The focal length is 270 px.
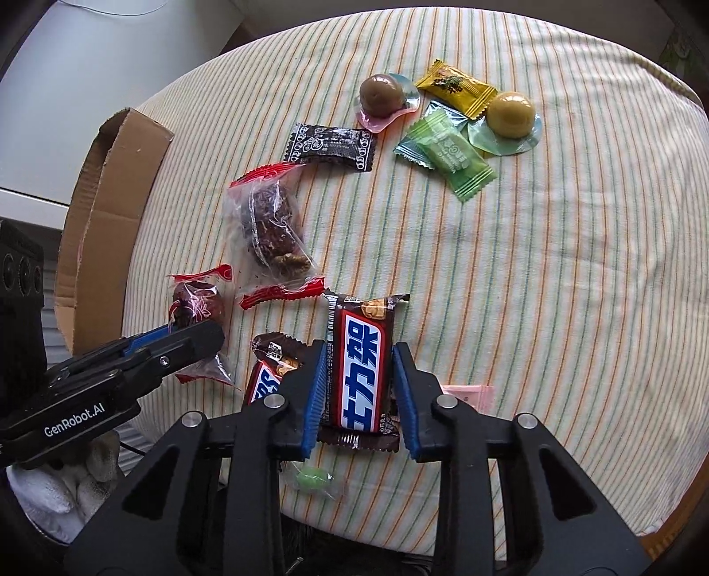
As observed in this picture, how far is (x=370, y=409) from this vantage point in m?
0.11

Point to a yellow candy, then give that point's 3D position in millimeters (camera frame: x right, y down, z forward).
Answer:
(456,87), at (57, -111, 120)

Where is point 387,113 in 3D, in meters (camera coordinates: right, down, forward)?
(0.018, -0.097, 0.137)

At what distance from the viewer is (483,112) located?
0.395 feet

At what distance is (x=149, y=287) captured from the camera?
7.55 inches

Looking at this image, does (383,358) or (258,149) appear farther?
(258,149)

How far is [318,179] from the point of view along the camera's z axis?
15.1 cm

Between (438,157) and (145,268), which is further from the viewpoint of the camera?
(145,268)

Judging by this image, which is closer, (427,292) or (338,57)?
(427,292)

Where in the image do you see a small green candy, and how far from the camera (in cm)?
[312,480], 13.0 cm

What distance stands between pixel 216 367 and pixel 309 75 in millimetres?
208

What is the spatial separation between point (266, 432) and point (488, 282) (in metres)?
0.11

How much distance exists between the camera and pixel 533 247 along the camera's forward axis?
0.11 meters

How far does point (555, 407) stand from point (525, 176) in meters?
0.12

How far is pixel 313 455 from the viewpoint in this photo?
0.14 metres

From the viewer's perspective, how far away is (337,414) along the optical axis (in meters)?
0.11

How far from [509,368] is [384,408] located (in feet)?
0.20

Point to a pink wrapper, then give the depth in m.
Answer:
(469, 394), 0.114 m

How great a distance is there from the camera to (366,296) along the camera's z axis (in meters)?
0.14

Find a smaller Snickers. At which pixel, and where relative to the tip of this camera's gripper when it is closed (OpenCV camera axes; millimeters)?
(265, 367), offset (-48, 9, 3)

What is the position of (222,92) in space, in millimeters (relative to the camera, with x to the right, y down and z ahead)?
(-126, -177, 189)

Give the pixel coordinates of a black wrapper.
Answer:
[330, 146]
